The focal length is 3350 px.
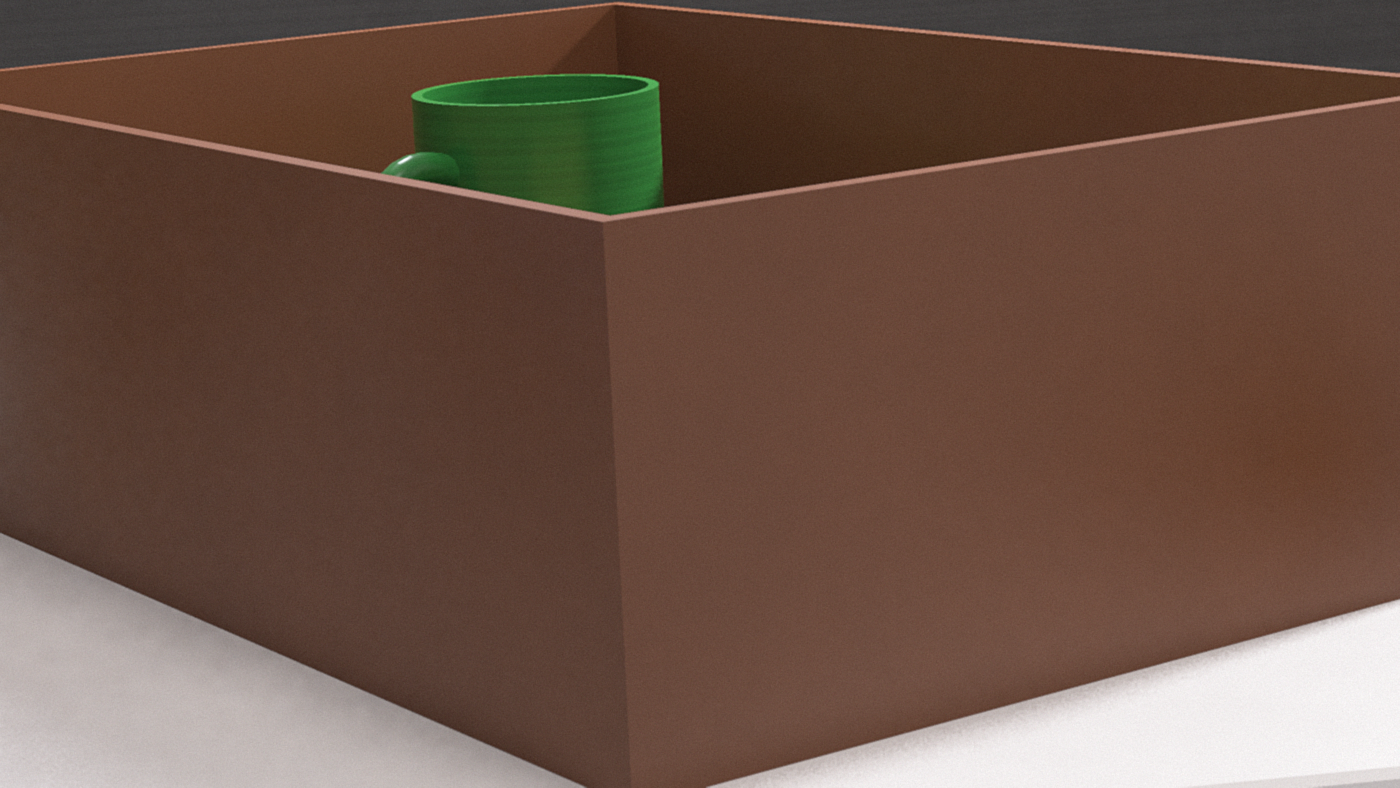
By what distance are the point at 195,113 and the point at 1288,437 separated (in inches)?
15.29

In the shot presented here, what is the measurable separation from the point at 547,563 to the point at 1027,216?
0.128 metres

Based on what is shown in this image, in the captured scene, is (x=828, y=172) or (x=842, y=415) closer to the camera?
(x=842, y=415)

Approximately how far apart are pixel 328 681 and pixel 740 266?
0.543 ft

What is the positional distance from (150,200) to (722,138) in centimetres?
28.1

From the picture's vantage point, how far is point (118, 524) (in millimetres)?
862

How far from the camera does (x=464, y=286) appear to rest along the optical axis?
0.700 m

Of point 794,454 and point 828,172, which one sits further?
point 828,172

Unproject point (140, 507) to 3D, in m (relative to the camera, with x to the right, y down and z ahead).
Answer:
(-0.142, 0.029, 0.850)

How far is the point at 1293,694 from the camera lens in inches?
28.84

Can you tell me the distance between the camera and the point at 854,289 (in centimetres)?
69.2

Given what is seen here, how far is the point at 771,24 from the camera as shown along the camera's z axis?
1028 millimetres

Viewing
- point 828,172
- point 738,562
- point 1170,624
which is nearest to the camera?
point 738,562

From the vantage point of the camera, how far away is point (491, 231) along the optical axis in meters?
0.688

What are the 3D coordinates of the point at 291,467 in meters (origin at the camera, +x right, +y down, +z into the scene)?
(-0.095, 0.017, 0.778)

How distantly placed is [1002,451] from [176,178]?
8.55 inches

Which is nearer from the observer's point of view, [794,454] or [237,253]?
[794,454]

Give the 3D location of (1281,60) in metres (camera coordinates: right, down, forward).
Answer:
(0.247, -0.142, 1.425)

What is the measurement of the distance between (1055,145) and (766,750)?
0.286 meters

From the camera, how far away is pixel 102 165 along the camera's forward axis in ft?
2.744

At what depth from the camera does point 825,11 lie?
1388 mm

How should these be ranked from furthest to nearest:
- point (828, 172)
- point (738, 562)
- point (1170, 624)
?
point (828, 172) > point (1170, 624) > point (738, 562)

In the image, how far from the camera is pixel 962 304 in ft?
2.327
